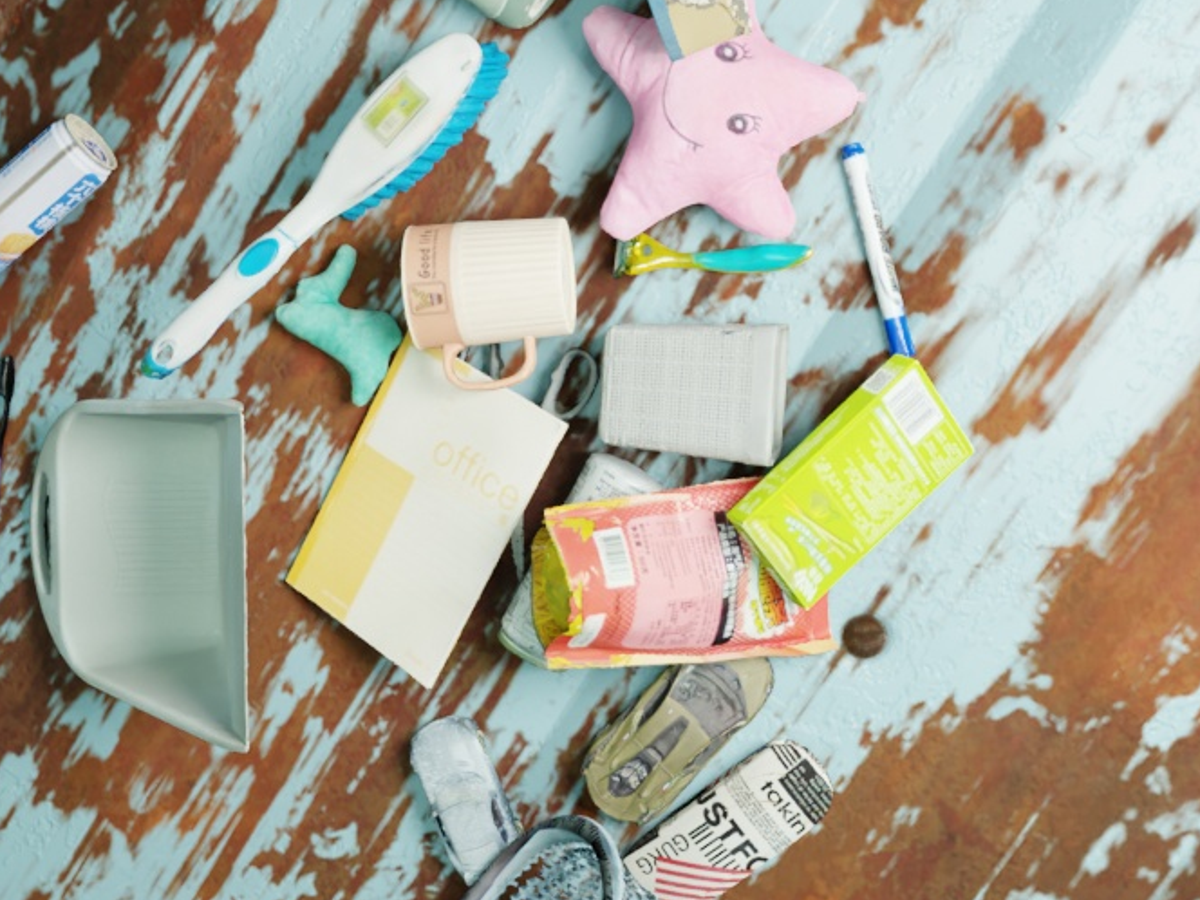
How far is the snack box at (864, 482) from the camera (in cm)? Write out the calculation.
Opposite edges: (763, 563), (939, 397)
Actual size ≈ 15.6 cm
Size in the image = √((939 − 763)² + (563 − 397)²) = 242 px
Focal length ≈ 1660 px
Distance from the camera = focal length × actual size / size in the image = 1660 × 15.6 / 242 = 107.0 cm
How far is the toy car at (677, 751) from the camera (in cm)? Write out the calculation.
Opposite edges: (764, 658), (612, 819)
Actual size ≈ 15.2 cm
Size in the image = √((764 − 612)² + (819 − 658)²) = 221 px
Distance from the camera = focal length × actual size / size in the image = 1660 × 15.2 / 221 = 114.2 cm
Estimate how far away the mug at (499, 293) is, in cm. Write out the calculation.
Opposite edges: (403, 303), (575, 303)
Actual size ≈ 11.5 cm
Size in the image = 575 − 403 = 172 px
Distance from the camera = focal length × actual size / size in the image = 1660 × 11.5 / 172 = 111.0 cm
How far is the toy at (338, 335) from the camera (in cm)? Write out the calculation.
Opposite edges: (300, 280), (386, 373)
Actual size ≈ 8.9 cm
Size in the image = √((386 − 300)² + (373 − 280)²) = 127 px
Distance from the camera = focal length × actual size / size in the image = 1660 × 8.9 / 127 = 116.3 cm
